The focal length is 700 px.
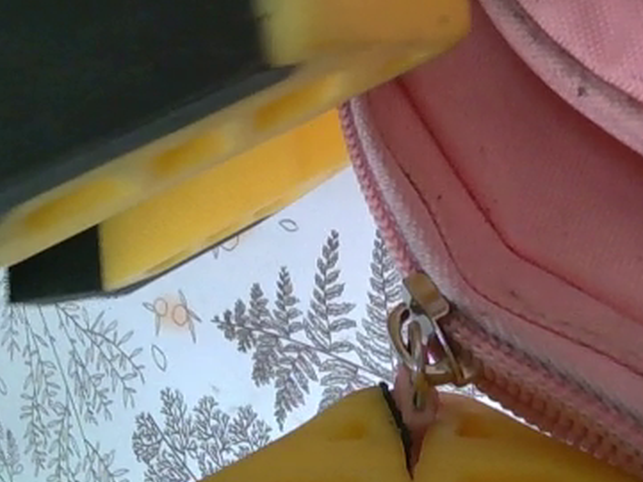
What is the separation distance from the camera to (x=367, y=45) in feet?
0.196

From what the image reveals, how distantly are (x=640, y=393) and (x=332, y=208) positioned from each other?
135 mm

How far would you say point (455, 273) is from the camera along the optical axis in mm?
88

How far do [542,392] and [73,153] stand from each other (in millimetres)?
56

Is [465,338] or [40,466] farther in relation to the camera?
[40,466]

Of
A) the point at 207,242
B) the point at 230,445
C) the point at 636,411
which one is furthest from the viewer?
the point at 230,445

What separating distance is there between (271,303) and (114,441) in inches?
3.41

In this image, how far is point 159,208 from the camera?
13.2 cm

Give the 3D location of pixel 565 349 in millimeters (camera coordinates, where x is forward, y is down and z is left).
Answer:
(79, 12, -28)

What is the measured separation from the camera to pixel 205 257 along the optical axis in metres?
0.231

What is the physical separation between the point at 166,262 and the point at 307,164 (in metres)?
0.032

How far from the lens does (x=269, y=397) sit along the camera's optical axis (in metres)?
0.218

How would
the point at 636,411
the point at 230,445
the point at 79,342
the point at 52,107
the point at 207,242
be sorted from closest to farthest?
the point at 52,107 < the point at 636,411 < the point at 207,242 < the point at 230,445 < the point at 79,342

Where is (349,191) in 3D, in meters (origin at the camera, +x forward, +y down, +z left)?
(0.197, -0.014, -0.008)

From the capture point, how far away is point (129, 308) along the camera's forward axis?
25.2cm

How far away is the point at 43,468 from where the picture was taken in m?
0.281

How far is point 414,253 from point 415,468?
1.17 inches

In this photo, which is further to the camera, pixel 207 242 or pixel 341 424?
pixel 207 242

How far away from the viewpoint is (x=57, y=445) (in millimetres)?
276

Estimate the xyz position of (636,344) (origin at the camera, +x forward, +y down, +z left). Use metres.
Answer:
(0.078, 0.012, -0.036)

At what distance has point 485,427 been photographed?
81 millimetres
